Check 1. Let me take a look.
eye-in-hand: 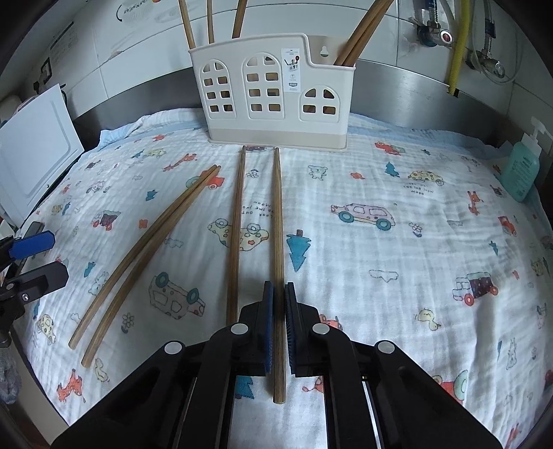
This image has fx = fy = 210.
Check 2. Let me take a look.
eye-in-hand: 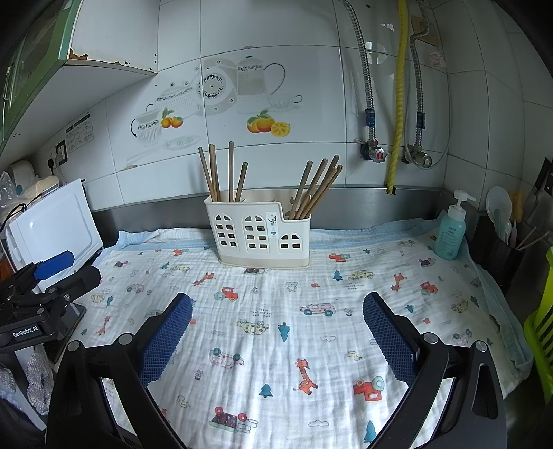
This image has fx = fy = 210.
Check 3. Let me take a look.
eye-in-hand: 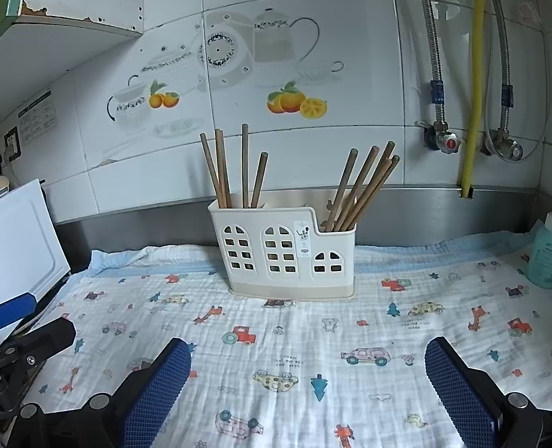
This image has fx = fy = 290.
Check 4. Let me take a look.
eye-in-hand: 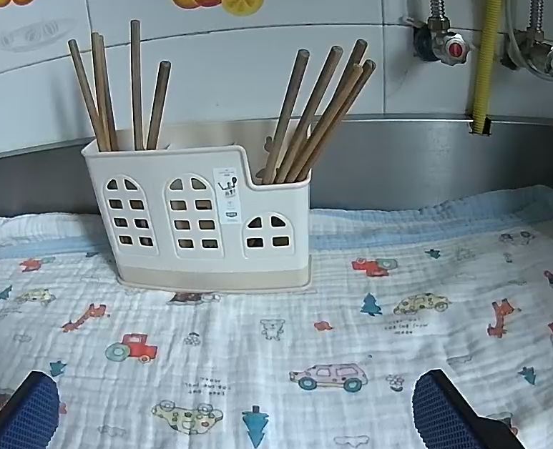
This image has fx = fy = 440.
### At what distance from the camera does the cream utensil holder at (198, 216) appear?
Approx. 365 millimeters

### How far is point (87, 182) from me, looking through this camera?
Approx. 501 millimeters

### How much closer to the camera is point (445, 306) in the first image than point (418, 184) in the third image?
376 millimeters

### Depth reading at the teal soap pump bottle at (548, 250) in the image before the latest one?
Approx. 306 millimeters

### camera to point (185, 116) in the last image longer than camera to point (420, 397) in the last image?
Yes

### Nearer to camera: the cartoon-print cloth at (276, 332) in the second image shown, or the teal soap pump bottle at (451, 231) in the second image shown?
The cartoon-print cloth

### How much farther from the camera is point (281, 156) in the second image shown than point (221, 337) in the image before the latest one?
123 millimeters

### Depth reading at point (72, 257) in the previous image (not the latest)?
Approx. 641 millimeters

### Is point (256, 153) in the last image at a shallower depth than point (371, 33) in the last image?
Yes

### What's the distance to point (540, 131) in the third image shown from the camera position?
Approx. 386 millimeters

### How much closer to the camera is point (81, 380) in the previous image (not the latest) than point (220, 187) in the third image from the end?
231 millimeters

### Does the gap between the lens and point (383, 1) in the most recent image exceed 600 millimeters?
No

